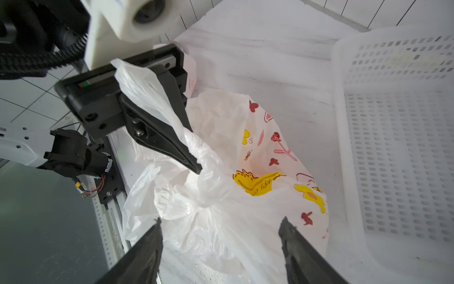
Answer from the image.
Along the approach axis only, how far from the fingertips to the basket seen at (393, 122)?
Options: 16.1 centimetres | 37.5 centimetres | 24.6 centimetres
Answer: 24.6 centimetres
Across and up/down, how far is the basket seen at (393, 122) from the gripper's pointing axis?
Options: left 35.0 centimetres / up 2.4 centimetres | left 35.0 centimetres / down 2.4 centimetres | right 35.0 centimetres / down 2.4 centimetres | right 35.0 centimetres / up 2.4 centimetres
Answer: right 35.0 centimetres / down 2.4 centimetres
